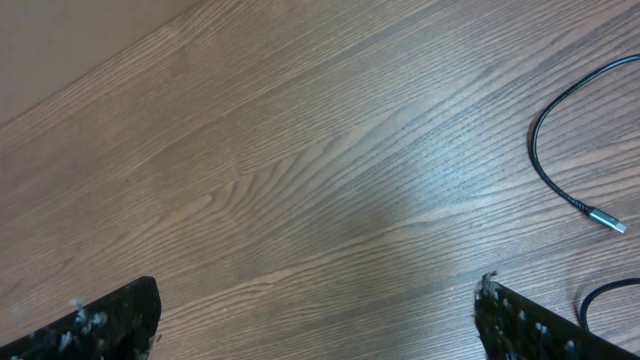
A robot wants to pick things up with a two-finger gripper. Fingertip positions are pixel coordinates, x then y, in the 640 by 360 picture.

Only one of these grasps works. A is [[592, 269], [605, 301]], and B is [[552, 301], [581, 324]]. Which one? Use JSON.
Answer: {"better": "A", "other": "slips"}

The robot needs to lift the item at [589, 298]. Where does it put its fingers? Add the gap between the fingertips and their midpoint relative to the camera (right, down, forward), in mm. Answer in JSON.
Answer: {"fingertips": [[570, 281], [600, 304]], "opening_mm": 30, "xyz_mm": [251, 107, 306]}

